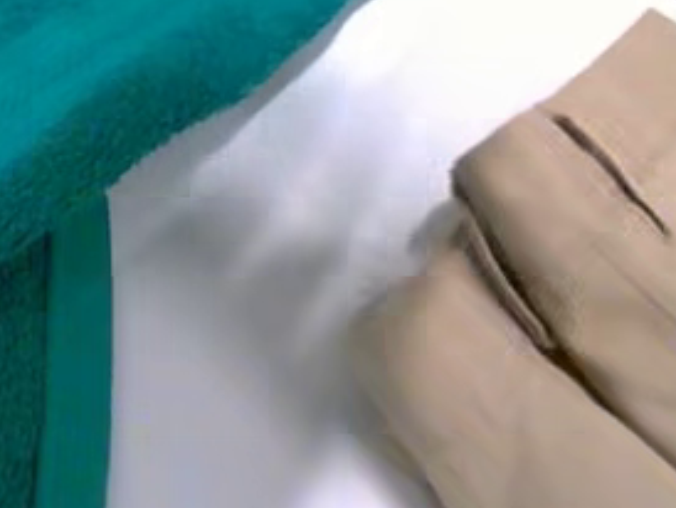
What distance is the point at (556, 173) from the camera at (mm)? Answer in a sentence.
In this image, the depth of the point at (556, 173) is roughly 272 mm.
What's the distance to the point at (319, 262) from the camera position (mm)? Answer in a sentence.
The z-distance from the camera to the point at (319, 262) is 284 mm.
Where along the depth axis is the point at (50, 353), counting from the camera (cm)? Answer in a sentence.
In this image, the depth of the point at (50, 353) is roughly 21.7 cm.
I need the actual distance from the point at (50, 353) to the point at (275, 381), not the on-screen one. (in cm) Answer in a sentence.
The distance from the point at (50, 353) to the point at (275, 381) is 5.9 cm.
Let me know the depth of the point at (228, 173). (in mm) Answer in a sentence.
The point at (228, 173) sits 287 mm from the camera.
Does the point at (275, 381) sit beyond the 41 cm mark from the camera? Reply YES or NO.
NO
